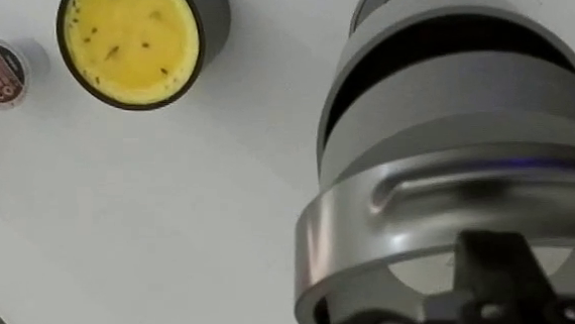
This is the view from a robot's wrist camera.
**Is the metallic handle at column 506, row 202 more than 210 millimeters from where the picture was taken? Reply YES or NO.**
NO

**Answer this for the image: the point at column 31, row 81 closer to the camera than the point at column 130, row 287? Reply YES or NO.**
YES

**Let me check the distance from the metallic handle at column 506, row 202 to the point at column 130, row 287.**
522 millimeters

**How far does the camera sit from the point at column 335, row 54?**
553 millimeters

**Find the distance between the point at column 12, row 176 and the camera.**
625 millimeters

**need distance the point at column 274, row 145 to the point at column 52, row 185**
186 millimeters

